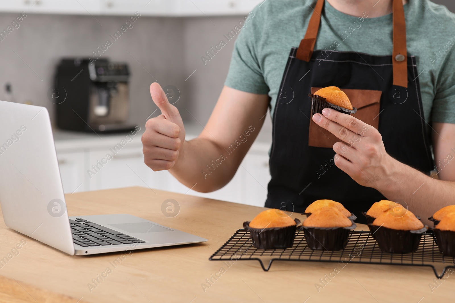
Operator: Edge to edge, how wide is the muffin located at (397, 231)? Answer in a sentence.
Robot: Measured across, the muffin located at (397, 231) comes to 7.5 cm.
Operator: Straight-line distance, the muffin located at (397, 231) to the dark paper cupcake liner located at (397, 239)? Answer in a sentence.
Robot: Between the muffin located at (397, 231) and the dark paper cupcake liner located at (397, 239), the distance is 1.2 cm.
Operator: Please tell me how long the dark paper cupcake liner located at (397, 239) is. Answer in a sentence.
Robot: Lengthwise, the dark paper cupcake liner located at (397, 239) comes in at around 6.3 cm.
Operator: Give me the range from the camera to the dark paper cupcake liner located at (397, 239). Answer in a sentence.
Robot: The depth of the dark paper cupcake liner located at (397, 239) is 101.5 cm.
